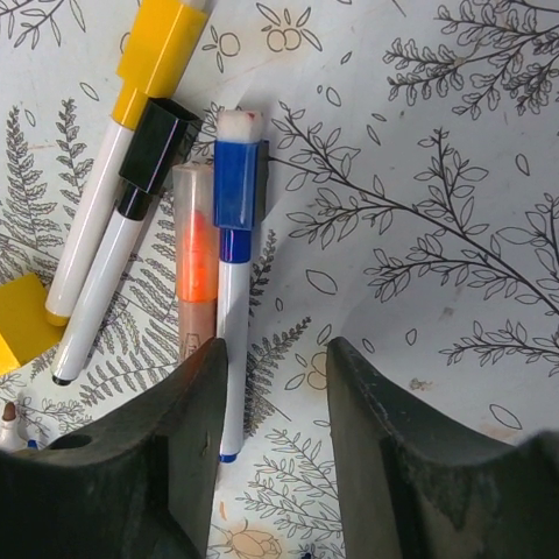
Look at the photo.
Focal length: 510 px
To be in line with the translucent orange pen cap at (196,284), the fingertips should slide 0.02 metres left.
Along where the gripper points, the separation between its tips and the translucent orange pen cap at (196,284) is 0.01 metres.
